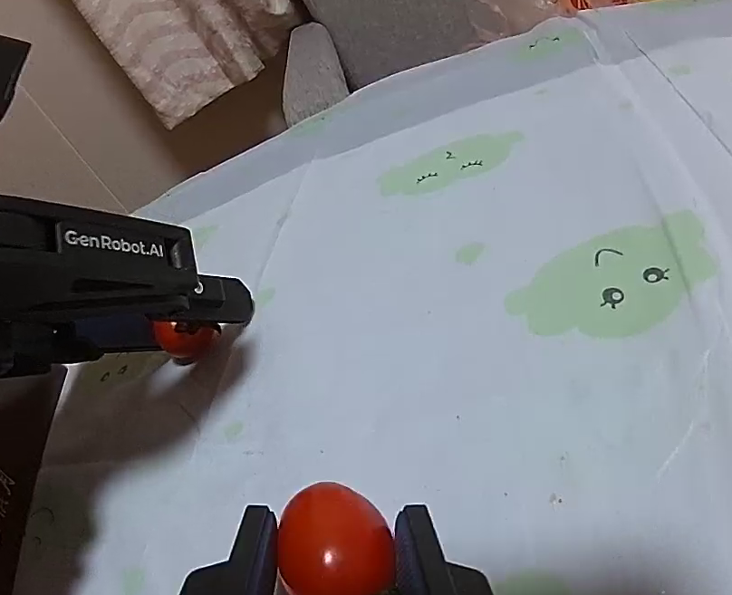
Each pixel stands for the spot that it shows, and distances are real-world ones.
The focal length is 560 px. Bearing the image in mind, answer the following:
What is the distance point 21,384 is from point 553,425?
0.868 ft

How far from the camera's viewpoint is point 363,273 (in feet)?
0.718

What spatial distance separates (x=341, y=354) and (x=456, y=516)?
3.11 inches

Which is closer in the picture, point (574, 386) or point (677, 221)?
point (574, 386)

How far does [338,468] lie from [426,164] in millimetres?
165

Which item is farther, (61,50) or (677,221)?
(61,50)

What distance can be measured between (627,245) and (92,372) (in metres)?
0.266

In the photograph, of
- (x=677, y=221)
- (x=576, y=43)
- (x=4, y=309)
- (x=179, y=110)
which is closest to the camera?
(x=4, y=309)

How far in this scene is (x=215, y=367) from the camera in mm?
220

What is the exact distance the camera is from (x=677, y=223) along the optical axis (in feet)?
0.522

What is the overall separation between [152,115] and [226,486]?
121.3 cm

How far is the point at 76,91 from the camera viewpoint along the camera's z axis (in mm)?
1112

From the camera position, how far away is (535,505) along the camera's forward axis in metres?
0.115

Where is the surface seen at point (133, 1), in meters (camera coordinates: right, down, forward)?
(-0.413, -0.564, 0.858)

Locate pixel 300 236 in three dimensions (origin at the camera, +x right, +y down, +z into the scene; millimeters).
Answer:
(-32, -30, 268)

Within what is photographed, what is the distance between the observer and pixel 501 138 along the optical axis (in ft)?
0.821

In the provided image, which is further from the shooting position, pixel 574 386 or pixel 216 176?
pixel 216 176

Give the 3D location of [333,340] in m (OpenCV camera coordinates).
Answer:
(-0.011, 0.015, 0.196)

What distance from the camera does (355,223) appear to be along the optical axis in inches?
9.91

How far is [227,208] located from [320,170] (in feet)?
0.232

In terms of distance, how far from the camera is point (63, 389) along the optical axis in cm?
28.1

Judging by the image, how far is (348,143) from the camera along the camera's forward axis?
0.330 m

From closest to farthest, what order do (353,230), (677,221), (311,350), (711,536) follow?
(711,536) → (677,221) → (311,350) → (353,230)
